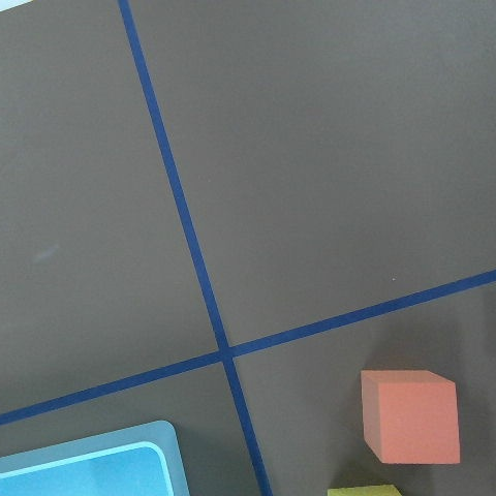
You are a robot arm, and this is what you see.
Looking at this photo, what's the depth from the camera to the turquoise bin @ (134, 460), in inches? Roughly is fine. 18 in
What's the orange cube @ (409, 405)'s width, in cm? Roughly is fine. 8 cm
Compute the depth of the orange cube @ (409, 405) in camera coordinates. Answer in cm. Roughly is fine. 38 cm
